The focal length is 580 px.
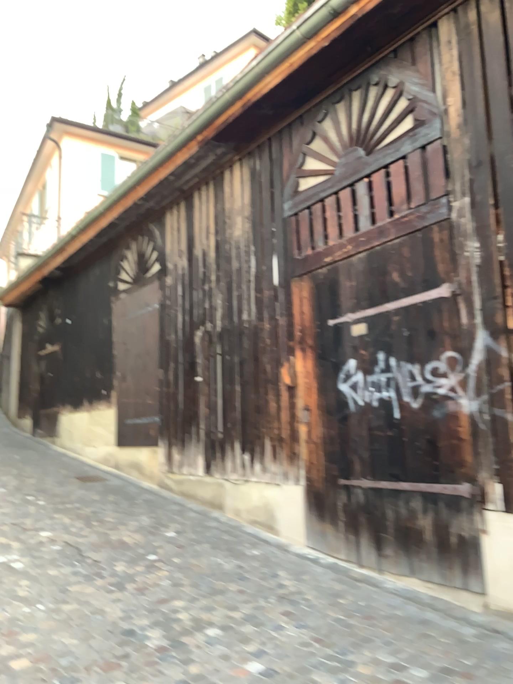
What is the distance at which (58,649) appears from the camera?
3230 millimetres

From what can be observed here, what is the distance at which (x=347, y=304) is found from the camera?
4949 millimetres

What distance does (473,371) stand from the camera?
3.89 m

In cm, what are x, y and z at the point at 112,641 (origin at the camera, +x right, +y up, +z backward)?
(-84, -174, -333)

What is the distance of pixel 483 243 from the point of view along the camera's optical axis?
3875 millimetres

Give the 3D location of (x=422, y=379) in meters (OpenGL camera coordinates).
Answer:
(1.22, -0.29, -4.26)

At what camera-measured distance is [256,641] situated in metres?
3.37

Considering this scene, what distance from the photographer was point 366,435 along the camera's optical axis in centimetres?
470

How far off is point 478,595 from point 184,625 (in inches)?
76.0

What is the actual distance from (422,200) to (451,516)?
7.55 feet

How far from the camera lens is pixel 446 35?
422 cm

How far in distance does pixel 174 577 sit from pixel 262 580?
0.68 metres

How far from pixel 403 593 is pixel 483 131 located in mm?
3297

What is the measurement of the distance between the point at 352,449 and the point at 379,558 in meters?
0.87

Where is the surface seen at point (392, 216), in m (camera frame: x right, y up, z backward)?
(1.08, 0.99, -4.59)

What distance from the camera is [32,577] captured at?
4.34 m

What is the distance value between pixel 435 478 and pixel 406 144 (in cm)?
255

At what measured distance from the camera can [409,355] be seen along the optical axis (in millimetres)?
4379
